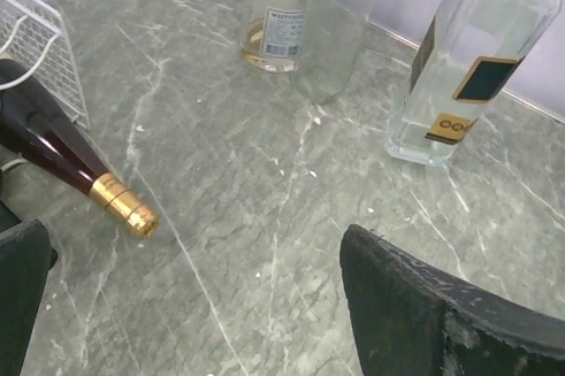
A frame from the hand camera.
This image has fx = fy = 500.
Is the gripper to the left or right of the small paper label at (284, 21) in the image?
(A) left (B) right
A

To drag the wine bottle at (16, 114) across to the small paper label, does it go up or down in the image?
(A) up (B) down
A

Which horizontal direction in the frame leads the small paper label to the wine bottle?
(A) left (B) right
A

